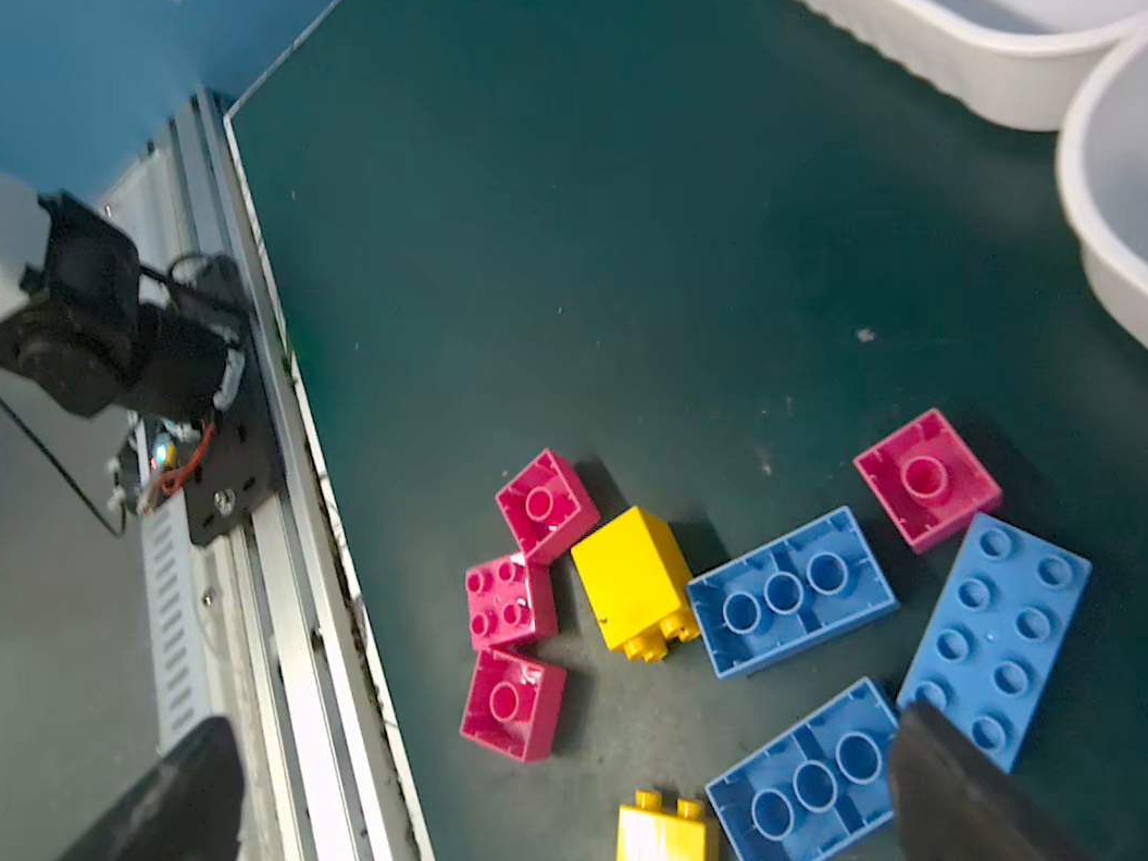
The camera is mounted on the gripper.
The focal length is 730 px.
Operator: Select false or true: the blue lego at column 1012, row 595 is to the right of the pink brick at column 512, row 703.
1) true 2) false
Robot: 1
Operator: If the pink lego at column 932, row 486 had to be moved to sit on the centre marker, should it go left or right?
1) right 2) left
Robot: 2
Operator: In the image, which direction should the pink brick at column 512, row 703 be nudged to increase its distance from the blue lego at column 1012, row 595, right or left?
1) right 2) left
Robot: 2
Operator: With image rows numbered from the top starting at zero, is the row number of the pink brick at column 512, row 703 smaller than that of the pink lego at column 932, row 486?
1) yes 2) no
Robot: 2
